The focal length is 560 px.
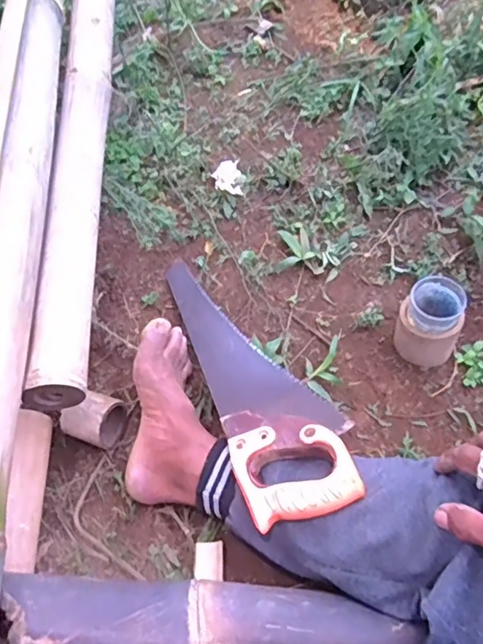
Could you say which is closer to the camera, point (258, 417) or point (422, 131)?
point (258, 417)

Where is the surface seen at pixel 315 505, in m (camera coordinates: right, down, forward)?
(0.069, 0.172, 0.523)

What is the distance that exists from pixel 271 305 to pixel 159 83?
51.0 cm

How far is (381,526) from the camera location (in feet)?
1.652

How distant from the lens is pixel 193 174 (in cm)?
94.0

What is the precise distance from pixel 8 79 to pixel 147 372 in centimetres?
40.7

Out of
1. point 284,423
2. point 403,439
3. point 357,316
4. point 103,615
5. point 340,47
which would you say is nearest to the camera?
point 103,615

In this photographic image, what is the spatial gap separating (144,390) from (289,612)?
0.293 m

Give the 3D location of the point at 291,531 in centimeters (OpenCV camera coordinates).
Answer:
(4.9, 20.6, 54.6)

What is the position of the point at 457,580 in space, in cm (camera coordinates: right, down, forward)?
(17.3, 20.8, 44.8)

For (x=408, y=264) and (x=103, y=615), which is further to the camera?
(x=408, y=264)

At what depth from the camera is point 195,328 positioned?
751 mm

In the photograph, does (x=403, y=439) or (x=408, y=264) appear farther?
(x=408, y=264)

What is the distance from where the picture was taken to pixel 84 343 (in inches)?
24.66

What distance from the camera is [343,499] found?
1.706ft

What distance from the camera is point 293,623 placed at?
1.624 feet

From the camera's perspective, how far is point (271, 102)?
3.358ft

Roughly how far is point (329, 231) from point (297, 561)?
0.509 metres

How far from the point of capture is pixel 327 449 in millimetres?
559

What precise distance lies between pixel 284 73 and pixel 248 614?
36.28 inches

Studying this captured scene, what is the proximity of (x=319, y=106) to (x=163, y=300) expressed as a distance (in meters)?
0.467

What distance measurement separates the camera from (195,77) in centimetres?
105.5

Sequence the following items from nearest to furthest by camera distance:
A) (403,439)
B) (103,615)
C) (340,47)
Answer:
(103,615), (403,439), (340,47)
